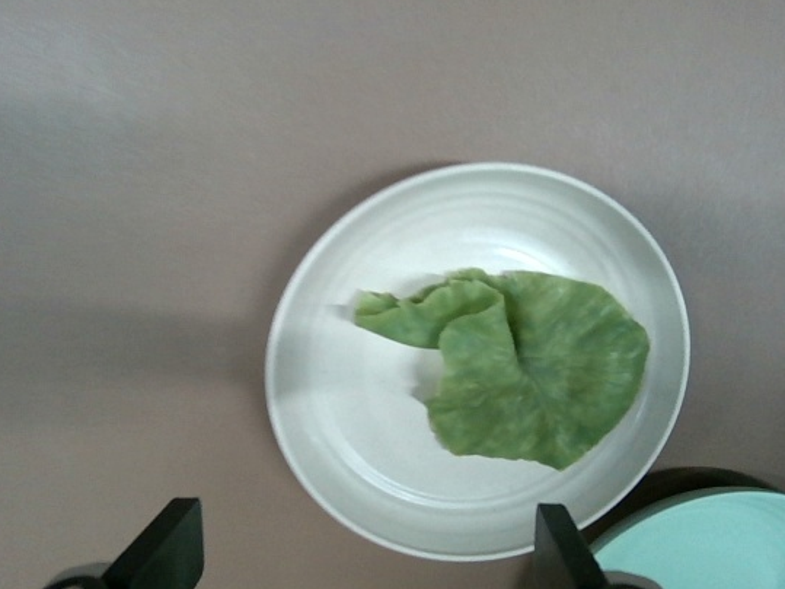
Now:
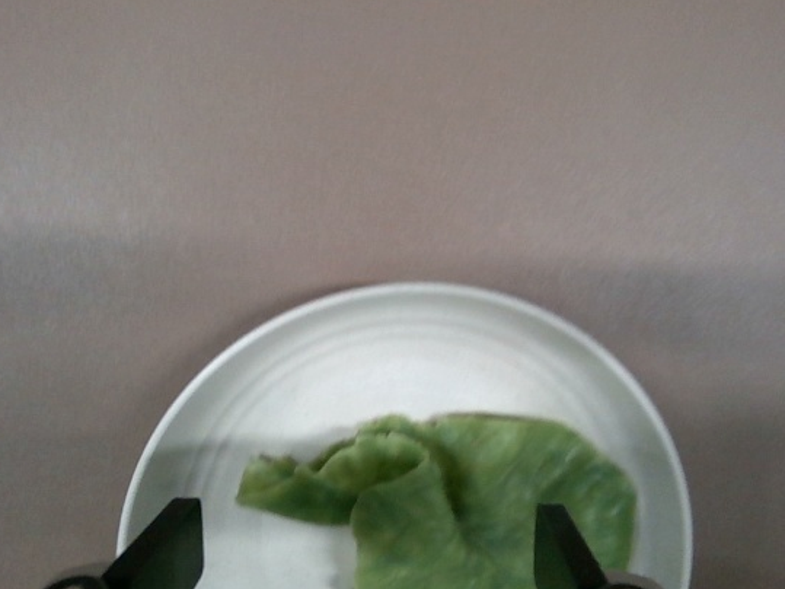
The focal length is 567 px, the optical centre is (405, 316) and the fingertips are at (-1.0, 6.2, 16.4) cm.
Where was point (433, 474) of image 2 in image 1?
[503, 313]
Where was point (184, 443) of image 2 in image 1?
[317, 276]
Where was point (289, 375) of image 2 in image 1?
[397, 231]
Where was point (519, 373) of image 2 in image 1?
[573, 245]
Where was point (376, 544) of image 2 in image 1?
[456, 361]
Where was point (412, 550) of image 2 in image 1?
[482, 368]
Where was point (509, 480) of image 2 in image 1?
[556, 325]
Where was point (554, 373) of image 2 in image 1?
[601, 247]
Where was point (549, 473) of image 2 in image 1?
[586, 323]
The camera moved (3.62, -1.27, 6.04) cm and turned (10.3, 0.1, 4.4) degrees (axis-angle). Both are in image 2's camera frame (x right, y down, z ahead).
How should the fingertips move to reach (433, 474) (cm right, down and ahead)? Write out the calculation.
Same point in image 1: (503, 313)
Lens distortion: small
With the camera's turn undone = (503, 313) rotated by (-10.3, -0.1, -4.4) degrees = (507, 408)
Parallax in x = 507 - 433 = 74 px
Pixels from centre = 507 - 405 = 102 px
Depth = (focal length * move right - pixels from centre * move ahead) / parallax = (567 * 3.62 - 102 * 6.04) / 74 = (2052.54 - 616.08) / 74 = 1436.46 / 74 = 19.4 cm
Right of the camera = (x - centre x) * depth / focal length = (433 - 405) * 19.4 / 567 = 1.0 cm
Down from the camera = (y - centre y) * depth / focal length = (474 - 316) * 19.4 / 567 = 5.4 cm
From the fingertips = (right, down, depth) - fingertips = (1.0, 5.4, 19.4) - (-1.0, 6.2, 16.4) = (2.0, -0.8, 3.0) cm
Is that point where the fingertips would close? no
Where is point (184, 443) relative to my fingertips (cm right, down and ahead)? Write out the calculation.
Same point in image 1: (317, 276)
Lens distortion: small
With the camera's turn undone = (317, 276) rotated by (-10.3, -0.1, -4.4) degrees = (317, 385)
Parallax in x = 317 - 184 = 133 px
Pixels from centre = 317 - 405 = -88 px
Depth = (focal length * move right - pixels from centre * move ahead) / parallax = (567 * 3.62 - (-88) * 6.04) / 133 = (2052.54 - (-531.52)) / 133 = 2584.06 / 133 = 19.4 cm
Right of the camera = (x - centre x) * depth / focal length = (184 - 405) * 19.4 / 567 = -7.6 cm
Down from the camera = (y - centre y) * depth / focal length = (443 - 316) * 19.4 / 567 = 4.3 cm
From the fingertips = (right, down, depth) - fingertips = (-7.6, 4.3, 19.4) - (-1.0, 6.2, 16.4) = (-6.6, -1.9, 3.0) cm
Is that point where the fingertips would close? no
